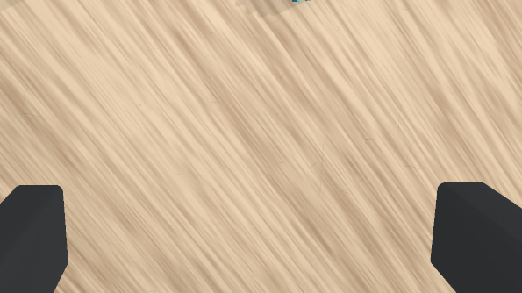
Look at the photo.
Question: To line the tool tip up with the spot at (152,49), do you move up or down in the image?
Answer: up

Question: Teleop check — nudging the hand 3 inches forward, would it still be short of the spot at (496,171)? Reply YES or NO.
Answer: YES

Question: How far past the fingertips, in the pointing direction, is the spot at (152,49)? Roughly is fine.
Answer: ~7 inches

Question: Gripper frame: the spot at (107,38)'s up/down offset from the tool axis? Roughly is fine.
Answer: 1 inch up

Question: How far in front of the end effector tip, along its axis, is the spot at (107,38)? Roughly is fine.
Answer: ~7 inches

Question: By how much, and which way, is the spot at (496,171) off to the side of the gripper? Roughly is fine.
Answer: 7 inches to the right

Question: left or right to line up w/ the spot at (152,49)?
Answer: left

